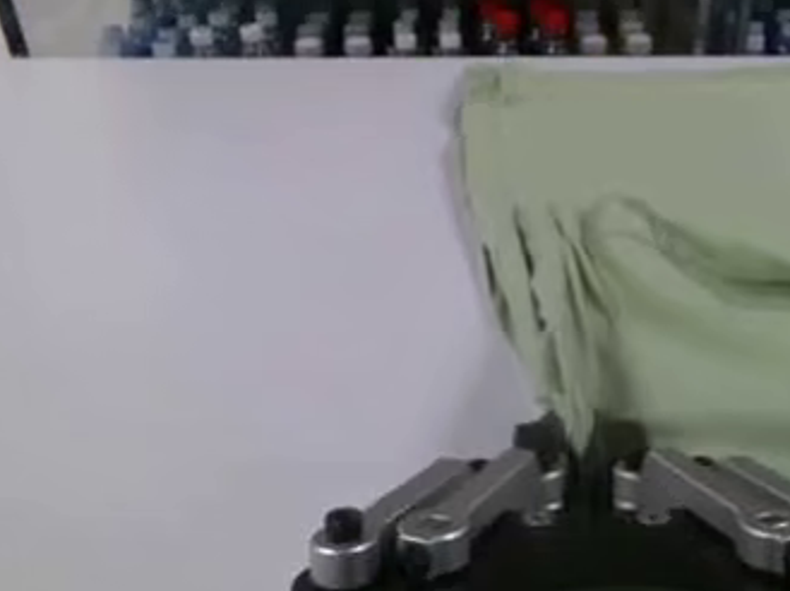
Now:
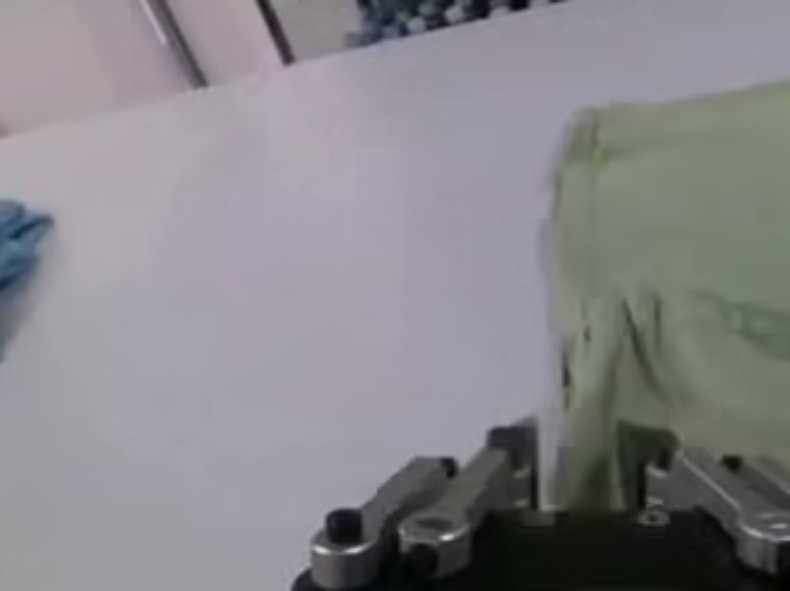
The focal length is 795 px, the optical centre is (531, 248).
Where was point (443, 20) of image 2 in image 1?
[236, 36]
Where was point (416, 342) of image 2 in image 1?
out of view
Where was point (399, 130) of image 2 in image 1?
[116, 212]
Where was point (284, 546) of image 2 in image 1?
out of view
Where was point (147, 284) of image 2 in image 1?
out of view
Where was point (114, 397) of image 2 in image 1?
out of view
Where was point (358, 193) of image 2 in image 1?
[2, 329]
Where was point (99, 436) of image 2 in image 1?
out of view
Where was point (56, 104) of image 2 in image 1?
out of view
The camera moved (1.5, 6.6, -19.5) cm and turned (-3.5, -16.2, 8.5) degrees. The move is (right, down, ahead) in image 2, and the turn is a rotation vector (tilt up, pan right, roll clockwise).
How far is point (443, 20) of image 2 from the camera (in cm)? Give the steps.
Match in image 1: (236, 36)
Lens distortion: small
Without the rotation = (236, 36) rotated by (3.5, 16.2, -8.5) degrees = (440, 27)
Shift in y = 27 - 20 = 7 px, too small to triangulate
Depth by eye: about 147.3 cm
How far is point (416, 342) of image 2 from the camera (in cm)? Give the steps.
Match in image 1: out of view, so can't triangulate
Depth by eye: about 37.7 cm
